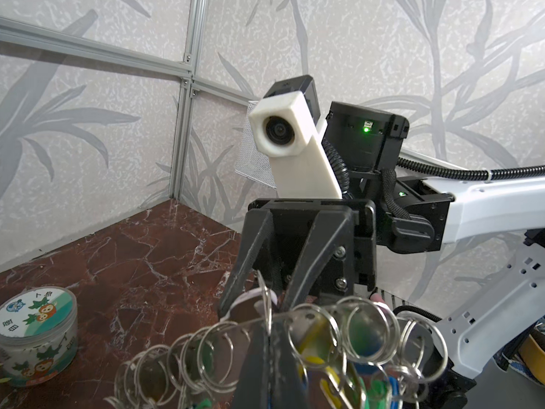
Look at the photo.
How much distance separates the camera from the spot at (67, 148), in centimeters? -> The distance from the camera to the spot at (67, 148) is 51.9 cm.
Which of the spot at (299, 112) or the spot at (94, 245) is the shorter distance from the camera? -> Between the spot at (299, 112) and the spot at (94, 245), the one that comes first in depth is the spot at (299, 112).
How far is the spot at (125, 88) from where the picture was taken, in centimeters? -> In camera coordinates, the spot at (125, 88) has a depth of 58.4 cm.
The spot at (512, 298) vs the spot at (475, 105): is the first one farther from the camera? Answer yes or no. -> No.
